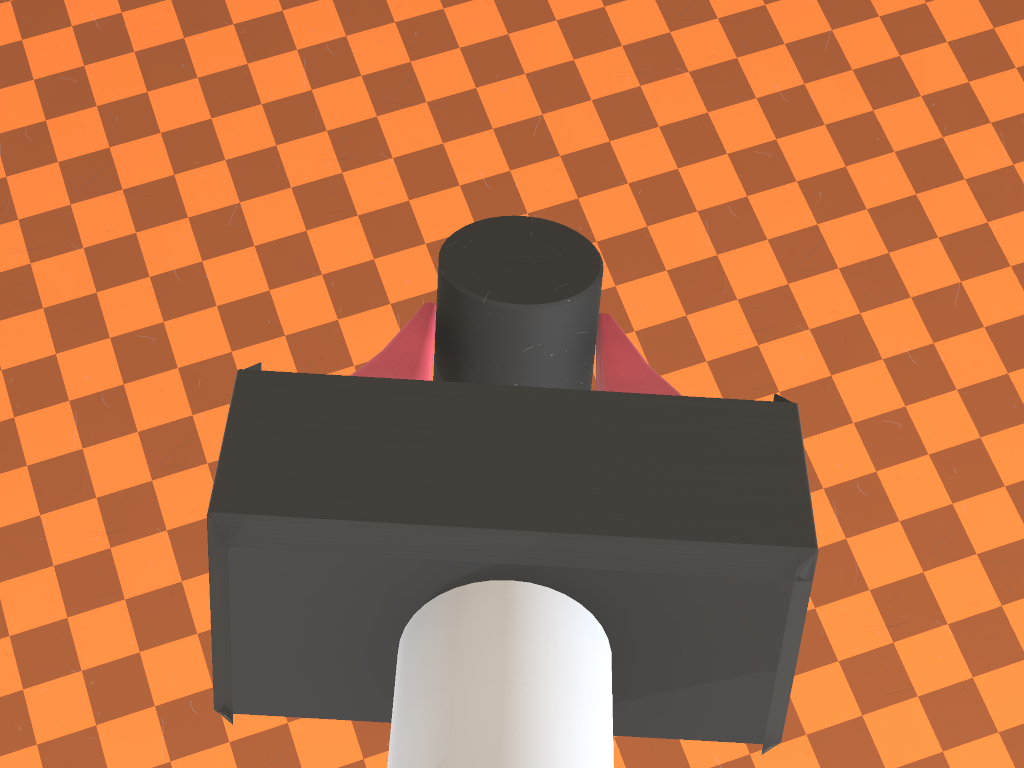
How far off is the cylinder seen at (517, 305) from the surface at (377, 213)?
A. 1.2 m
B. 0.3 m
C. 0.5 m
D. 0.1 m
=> A
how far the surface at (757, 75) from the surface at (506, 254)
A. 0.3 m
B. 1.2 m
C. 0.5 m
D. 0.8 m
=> B
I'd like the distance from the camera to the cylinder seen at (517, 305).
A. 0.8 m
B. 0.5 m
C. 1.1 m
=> B
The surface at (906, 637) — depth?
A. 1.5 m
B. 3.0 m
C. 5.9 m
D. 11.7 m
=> A
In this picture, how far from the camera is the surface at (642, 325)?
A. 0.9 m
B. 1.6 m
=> B
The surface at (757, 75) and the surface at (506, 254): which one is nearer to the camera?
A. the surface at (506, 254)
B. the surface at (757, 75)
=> A
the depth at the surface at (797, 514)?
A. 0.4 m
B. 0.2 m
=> A
